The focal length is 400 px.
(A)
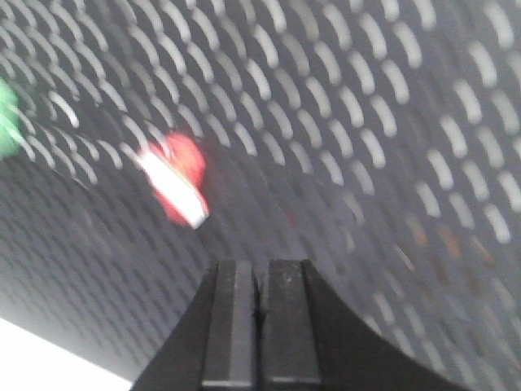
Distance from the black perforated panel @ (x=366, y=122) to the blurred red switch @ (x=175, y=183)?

About 109mm, straight-line.

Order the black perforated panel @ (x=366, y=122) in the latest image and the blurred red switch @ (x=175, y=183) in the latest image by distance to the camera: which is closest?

The black perforated panel sits closer.

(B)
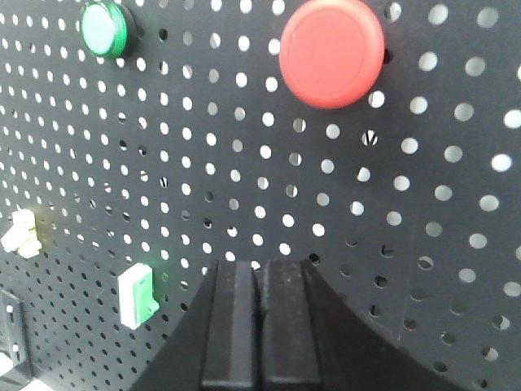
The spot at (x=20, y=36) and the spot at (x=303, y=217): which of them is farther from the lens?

The farther one is the spot at (x=20, y=36).

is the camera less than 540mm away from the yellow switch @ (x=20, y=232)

Yes.

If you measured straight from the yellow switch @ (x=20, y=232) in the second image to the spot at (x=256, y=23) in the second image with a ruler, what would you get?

248mm or so.

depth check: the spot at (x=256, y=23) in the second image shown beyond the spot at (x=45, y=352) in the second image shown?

No.

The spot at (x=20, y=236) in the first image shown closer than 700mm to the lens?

Yes.

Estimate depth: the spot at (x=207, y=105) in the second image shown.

Around 216mm.

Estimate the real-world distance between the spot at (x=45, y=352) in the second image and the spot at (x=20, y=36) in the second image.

Approximately 286mm.

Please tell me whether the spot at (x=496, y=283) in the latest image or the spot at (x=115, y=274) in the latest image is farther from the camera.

The spot at (x=115, y=274) in the latest image lies farther out.

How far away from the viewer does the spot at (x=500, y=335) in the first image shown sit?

It's roughly 209mm from the lens.

